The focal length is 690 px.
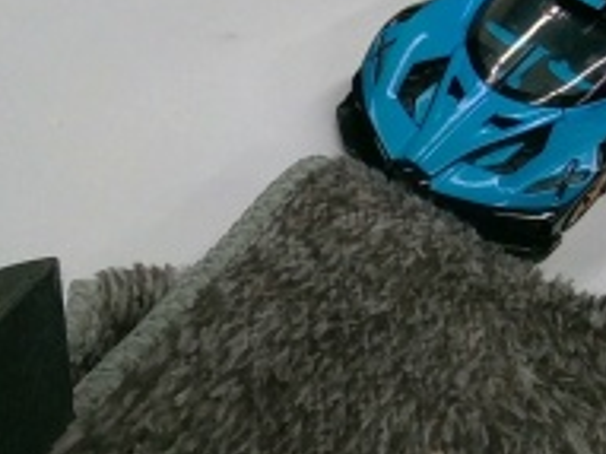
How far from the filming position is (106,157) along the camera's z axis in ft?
0.588

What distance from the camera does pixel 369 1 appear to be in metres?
0.219

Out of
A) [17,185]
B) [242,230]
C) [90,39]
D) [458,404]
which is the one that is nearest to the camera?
[458,404]

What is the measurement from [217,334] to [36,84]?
10.3cm

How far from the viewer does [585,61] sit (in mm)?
169

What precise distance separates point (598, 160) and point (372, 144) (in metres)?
0.052

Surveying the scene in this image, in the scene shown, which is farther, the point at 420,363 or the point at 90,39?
the point at 90,39

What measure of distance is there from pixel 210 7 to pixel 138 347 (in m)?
0.122

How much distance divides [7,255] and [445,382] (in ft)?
0.340

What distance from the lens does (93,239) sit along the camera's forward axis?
0.164m

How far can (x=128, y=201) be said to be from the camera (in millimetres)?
171

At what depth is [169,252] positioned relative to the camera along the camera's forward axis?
0.163 metres

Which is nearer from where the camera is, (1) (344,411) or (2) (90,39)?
(1) (344,411)

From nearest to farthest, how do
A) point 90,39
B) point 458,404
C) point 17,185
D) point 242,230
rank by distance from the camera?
point 458,404, point 242,230, point 17,185, point 90,39

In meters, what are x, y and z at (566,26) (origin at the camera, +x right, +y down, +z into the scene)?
(0.067, -0.051, 0.174)

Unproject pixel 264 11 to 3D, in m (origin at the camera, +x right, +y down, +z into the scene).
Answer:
(-0.012, -0.067, 0.215)

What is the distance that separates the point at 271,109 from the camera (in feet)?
0.625

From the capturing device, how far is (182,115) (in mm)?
188

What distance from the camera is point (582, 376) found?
5.13 inches

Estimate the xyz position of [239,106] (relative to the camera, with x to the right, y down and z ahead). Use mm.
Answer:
(-18, -33, 191)

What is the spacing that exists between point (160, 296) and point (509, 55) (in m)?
0.103

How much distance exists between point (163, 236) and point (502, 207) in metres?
0.080

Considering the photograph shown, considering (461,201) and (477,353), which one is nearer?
(477,353)
